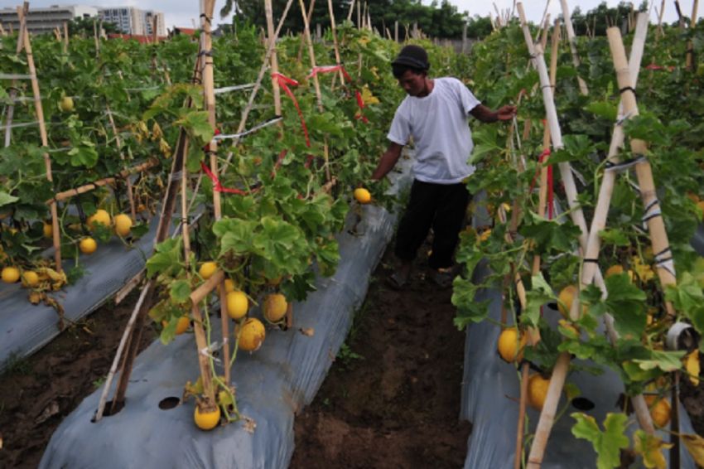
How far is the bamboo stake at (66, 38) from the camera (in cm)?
512.7
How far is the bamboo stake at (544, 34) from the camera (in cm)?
253.3
